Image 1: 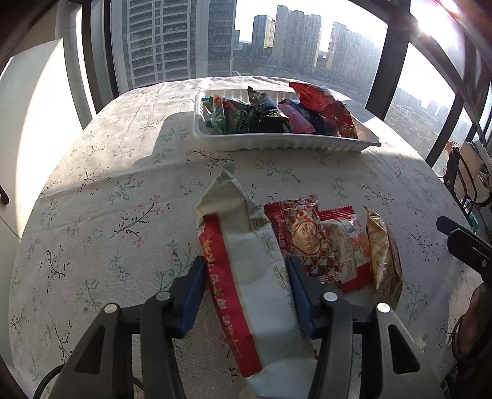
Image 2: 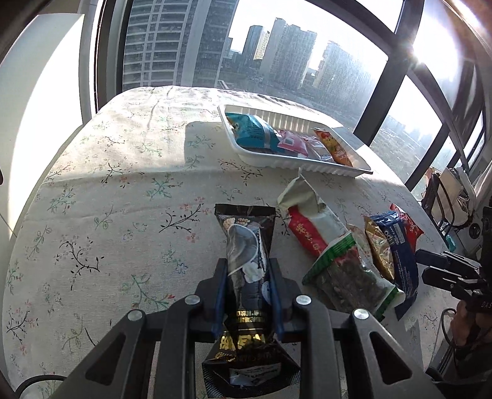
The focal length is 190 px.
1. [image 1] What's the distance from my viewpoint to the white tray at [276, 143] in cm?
approximately 21.2cm
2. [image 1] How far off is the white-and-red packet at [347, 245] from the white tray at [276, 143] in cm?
approximately 14.1cm
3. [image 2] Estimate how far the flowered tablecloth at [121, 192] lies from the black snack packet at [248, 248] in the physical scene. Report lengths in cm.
approximately 15.5cm
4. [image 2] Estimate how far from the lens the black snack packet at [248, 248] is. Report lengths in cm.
approximately 11.3cm
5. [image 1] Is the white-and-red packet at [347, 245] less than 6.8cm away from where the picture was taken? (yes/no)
no
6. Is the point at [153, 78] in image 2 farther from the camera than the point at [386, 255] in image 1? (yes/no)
yes
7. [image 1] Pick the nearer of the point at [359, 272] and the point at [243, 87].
the point at [359, 272]
